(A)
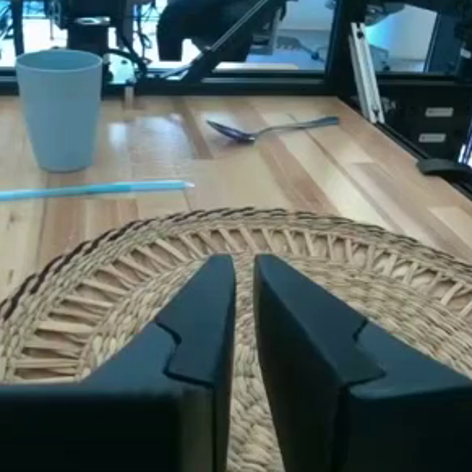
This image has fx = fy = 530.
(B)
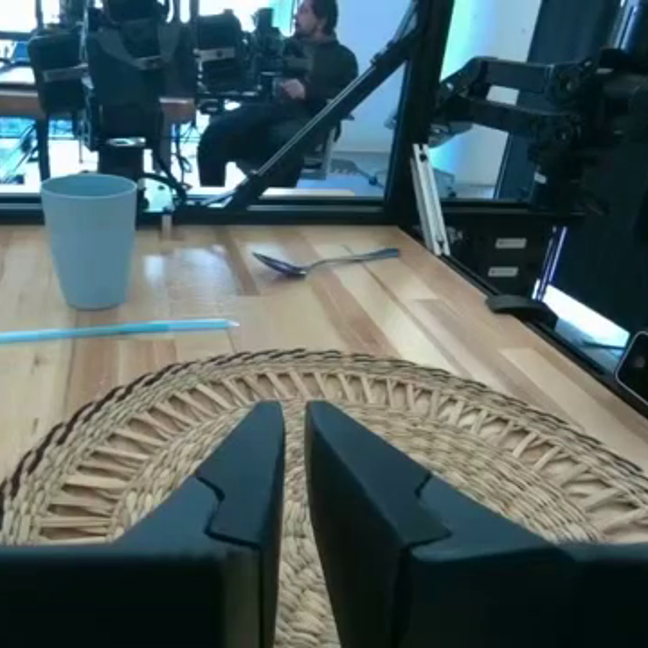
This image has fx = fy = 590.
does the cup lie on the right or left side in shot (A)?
left
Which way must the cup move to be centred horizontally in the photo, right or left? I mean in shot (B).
right
